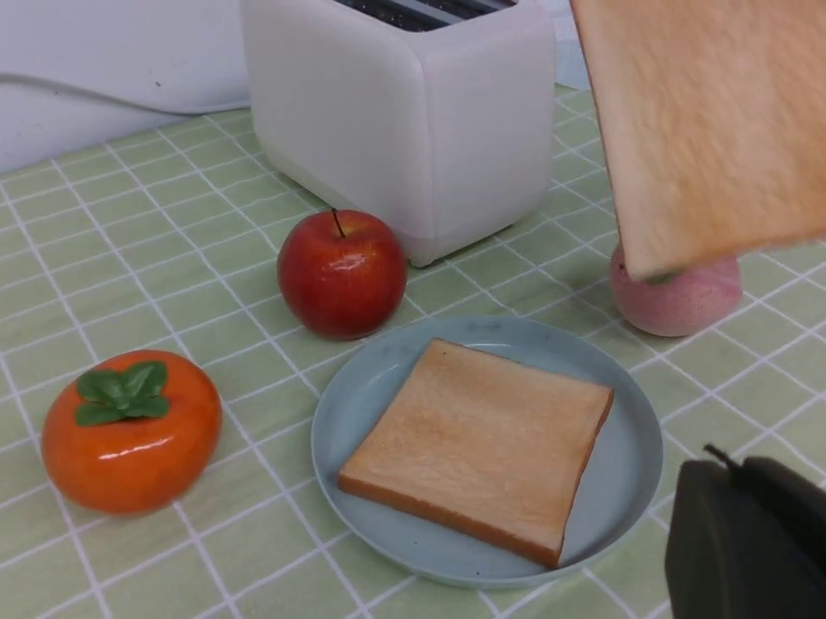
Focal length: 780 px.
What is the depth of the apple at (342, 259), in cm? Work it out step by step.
Physical span: about 7.9 cm
Edges: (342, 210), (342, 340)
Span in the image = 340 - 210 = 130 px
Distance = focal length * physical span / span in the image = 780 * 7.9 / 130 = 47.4 cm
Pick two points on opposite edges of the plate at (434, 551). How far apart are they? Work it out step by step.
Physical span: about 18.6 cm
Edges: (312, 452), (662, 452)
Span in the image = 662 - 312 = 350 px
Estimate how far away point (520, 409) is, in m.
0.42
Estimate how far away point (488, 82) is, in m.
0.46
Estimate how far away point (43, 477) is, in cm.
40.4
